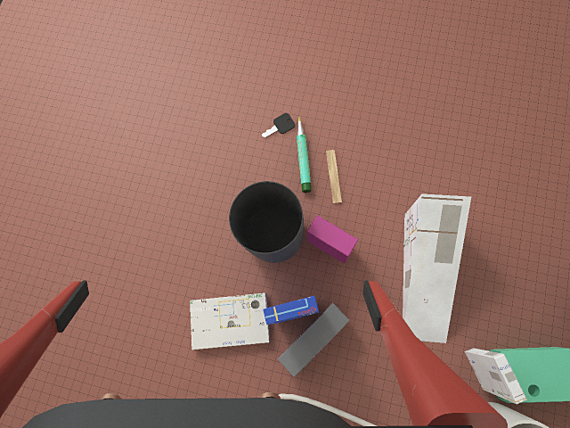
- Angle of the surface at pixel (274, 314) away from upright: 90 degrees
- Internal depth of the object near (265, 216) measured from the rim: 0.09 m
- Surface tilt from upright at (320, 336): 90 degrees
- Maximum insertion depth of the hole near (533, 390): 0.01 m
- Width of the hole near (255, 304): 0.01 m
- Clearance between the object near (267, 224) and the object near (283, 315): 0.06 m
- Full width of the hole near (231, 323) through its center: 0.01 m
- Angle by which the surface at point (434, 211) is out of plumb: 58 degrees
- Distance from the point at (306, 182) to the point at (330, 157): 0.05 m
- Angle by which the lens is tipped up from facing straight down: 14 degrees
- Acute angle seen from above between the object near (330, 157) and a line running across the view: 84 degrees
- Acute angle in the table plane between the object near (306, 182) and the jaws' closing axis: 85 degrees
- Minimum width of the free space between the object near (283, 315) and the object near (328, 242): 0.06 m
